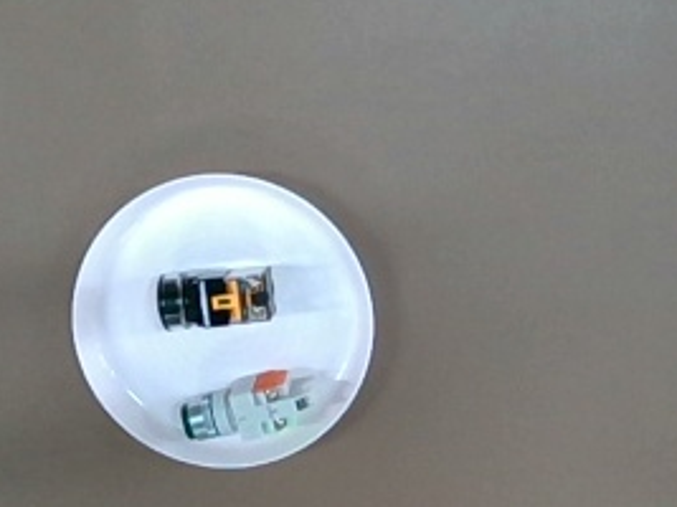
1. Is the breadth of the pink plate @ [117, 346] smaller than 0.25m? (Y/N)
Y
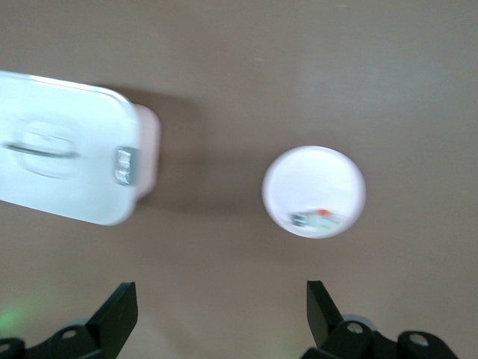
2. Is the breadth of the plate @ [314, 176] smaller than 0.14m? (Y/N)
N
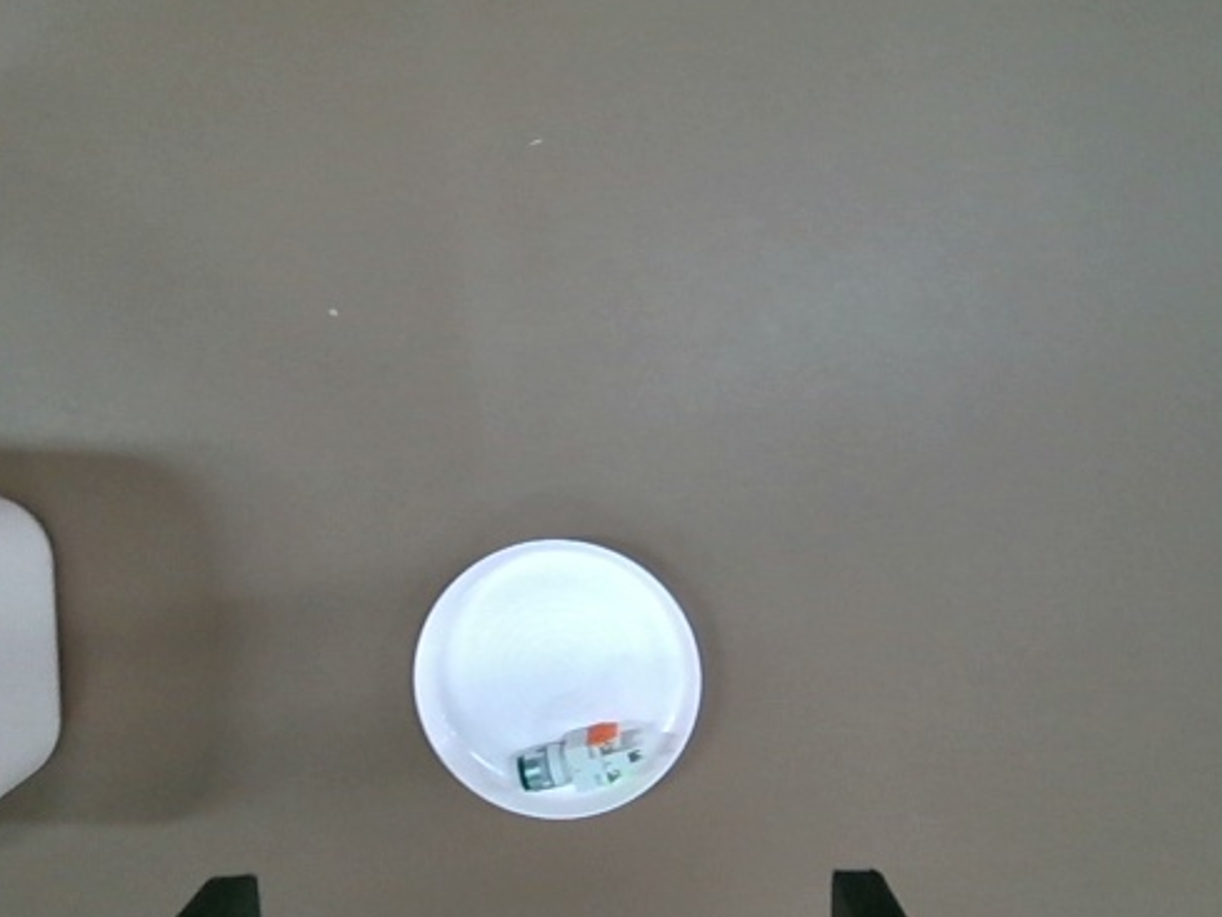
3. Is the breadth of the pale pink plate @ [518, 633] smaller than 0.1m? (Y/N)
N
